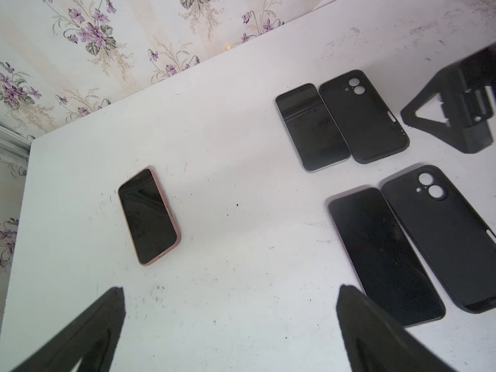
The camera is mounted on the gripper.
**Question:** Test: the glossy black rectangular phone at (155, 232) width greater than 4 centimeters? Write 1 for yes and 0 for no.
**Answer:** 1

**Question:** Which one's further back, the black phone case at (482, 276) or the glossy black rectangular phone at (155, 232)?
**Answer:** glossy black rectangular phone

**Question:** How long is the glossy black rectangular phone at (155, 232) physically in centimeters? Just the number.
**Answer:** 14.6

